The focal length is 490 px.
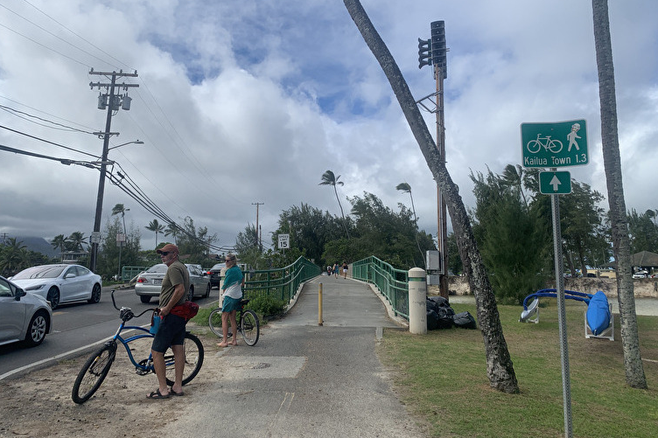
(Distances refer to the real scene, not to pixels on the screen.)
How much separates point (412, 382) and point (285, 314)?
23.3 feet

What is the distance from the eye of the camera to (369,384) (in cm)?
638

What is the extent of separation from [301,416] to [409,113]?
4.37 m

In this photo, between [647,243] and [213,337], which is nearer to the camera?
[213,337]

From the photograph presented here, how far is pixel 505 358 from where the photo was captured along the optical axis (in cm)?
604

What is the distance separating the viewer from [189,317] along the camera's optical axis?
581cm

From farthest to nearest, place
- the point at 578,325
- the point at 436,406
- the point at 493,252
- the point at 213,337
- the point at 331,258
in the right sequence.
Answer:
1. the point at 331,258
2. the point at 493,252
3. the point at 578,325
4. the point at 213,337
5. the point at 436,406

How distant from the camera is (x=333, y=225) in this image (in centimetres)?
7088

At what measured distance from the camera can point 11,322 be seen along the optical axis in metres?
8.10

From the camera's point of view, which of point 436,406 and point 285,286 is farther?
point 285,286

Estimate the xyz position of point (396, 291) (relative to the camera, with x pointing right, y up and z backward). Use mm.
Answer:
(1844, -1976, -13311)

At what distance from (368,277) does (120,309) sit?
19290mm

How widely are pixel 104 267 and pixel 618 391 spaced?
41647 mm

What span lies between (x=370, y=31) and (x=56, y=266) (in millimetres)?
13171

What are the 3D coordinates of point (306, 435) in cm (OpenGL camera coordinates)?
(-21, -201, -454)

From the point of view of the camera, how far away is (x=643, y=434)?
15.6 feet

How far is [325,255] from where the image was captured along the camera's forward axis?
62.6 m

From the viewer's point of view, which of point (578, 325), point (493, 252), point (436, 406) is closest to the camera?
point (436, 406)

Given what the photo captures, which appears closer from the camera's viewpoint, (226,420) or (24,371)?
(226,420)

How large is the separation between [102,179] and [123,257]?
1603 cm

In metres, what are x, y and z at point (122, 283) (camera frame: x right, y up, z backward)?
(-12.65, -3.96, -29.89)

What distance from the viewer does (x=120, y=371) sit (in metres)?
6.94

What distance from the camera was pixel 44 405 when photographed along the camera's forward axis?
5330 mm
